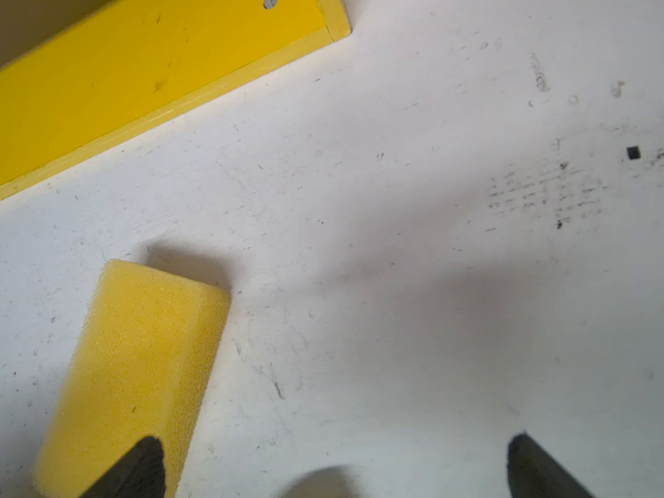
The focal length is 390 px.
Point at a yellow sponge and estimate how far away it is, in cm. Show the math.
Location: (145, 353)
Opposite edges: (66, 378), (197, 416)
Size in the image = sqrt((197 - 66)^2 + (416 - 378)^2) = 136 px
Actual size: about 7.3 cm
Distance from the camera = focal length * actual size / size in the image = 390 * 7.3 / 136 = 20.9 cm
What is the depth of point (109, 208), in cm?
25.8
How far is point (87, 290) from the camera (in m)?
0.247
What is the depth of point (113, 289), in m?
0.206
